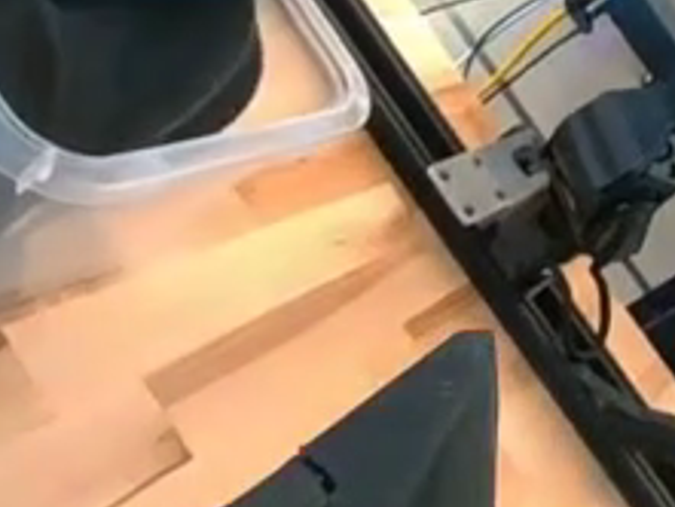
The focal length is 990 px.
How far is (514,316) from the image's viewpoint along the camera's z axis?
0.69 meters

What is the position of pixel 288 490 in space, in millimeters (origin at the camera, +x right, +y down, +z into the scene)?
(-3, 16, 73)

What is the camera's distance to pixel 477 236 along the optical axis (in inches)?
27.58

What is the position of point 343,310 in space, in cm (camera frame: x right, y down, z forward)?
(0.7, 3.5, 64.1)

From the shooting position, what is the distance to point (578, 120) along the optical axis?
2.098ft

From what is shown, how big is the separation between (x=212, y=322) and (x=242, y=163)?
168mm

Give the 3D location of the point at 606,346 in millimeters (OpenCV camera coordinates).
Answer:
(198, 70, 713)

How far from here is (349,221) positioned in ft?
2.28

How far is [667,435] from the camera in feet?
2.17

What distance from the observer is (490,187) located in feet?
2.26

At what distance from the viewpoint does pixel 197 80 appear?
405 millimetres

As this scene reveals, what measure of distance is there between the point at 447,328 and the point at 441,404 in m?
0.60

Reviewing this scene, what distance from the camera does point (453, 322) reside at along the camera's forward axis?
2.276ft

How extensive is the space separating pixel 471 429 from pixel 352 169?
64.2 cm

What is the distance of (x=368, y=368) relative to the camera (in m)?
0.63
